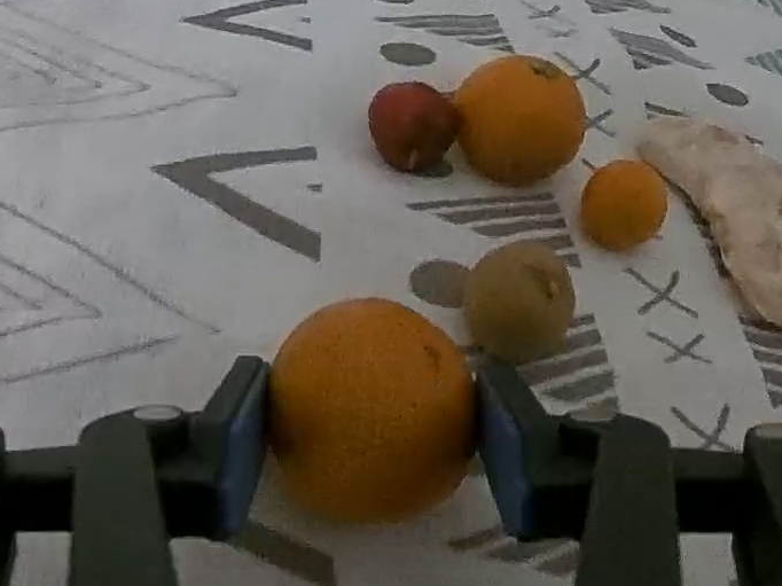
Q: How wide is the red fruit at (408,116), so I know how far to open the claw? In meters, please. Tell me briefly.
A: The estimated width of the red fruit at (408,116) is 0.025 meters.
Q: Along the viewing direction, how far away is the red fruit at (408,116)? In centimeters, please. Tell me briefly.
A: Seen from the camera, the red fruit at (408,116) lies at a depth of 23.6 centimeters.
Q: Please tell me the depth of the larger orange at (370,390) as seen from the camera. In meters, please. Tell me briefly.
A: Relative to the camera, the larger orange at (370,390) sits at a depth of 0.132 meters.
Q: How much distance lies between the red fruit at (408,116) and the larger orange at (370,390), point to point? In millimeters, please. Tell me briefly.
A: From the red fruit at (408,116) to the larger orange at (370,390) it is 116 millimeters.
